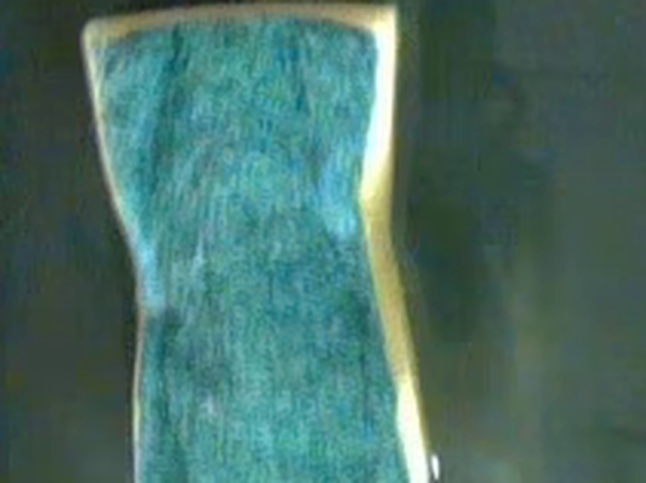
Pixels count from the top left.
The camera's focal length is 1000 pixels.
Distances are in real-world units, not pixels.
| Euclidean point [595, 87]–point [473, 139] | 0.026 m. |
| depth to point [209, 356] | 0.177 m. |
| dist point [93, 304] to point [209, 356] | 0.038 m. |
| est. distance point [469, 343] to point [218, 270] | 0.055 m. |
| point [595, 87] camera distance | 0.186 m. |
| depth of point [469, 343] | 0.199 m. |
| range to point [142, 472] | 0.186 m. |
| lens-to-point [218, 270] distance | 0.174 m. |
